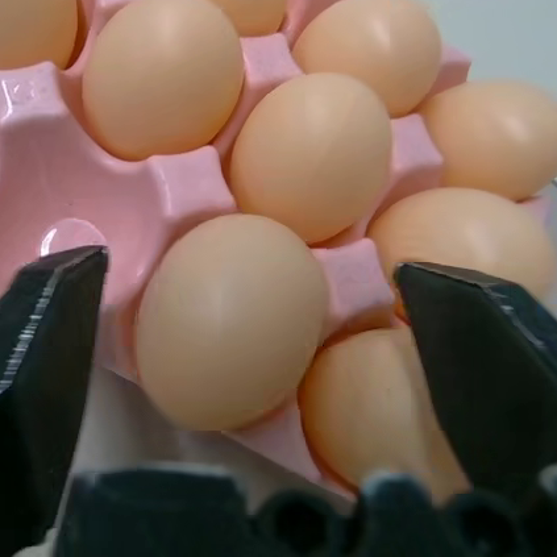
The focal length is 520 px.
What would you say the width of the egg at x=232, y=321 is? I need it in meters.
My estimate is 0.036 metres.
